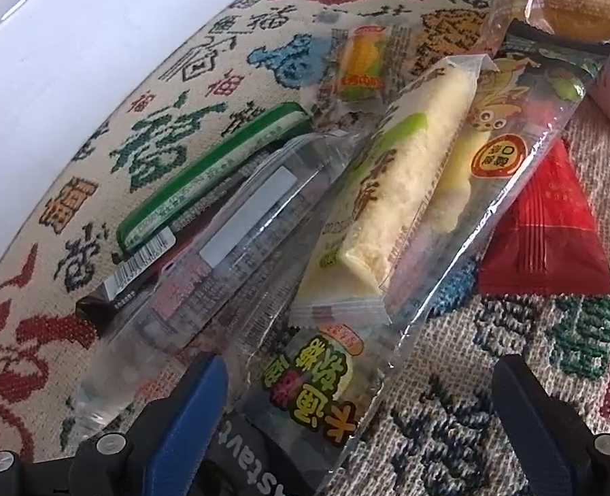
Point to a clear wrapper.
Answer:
[201, 267]

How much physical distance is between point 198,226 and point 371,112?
3.39 inches

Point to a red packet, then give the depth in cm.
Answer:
(548, 233), 11.2 cm

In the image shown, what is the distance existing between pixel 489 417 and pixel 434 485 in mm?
26

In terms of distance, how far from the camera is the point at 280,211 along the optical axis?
132 mm

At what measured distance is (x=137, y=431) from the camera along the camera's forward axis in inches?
3.11

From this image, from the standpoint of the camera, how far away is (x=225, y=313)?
5.22 inches

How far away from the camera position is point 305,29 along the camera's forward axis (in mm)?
243

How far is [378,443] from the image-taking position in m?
0.113

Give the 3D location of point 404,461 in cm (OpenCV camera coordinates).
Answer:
(2.7, 6.2, 10.8)

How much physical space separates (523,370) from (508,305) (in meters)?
0.035

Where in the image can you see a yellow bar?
[398, 185]

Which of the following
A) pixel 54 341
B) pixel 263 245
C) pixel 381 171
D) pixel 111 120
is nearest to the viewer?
pixel 381 171

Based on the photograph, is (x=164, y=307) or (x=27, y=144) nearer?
(x=164, y=307)

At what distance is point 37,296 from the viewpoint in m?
0.182

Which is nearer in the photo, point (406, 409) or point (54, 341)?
point (406, 409)

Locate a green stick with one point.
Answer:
(208, 178)

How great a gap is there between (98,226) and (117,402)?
95 mm

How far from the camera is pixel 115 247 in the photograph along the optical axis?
0.182 meters

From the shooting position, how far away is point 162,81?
0.830 ft

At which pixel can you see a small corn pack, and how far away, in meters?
[361,66], 0.181 meters

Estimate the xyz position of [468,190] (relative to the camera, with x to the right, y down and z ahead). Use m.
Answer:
(0.045, -0.016, 0.109)
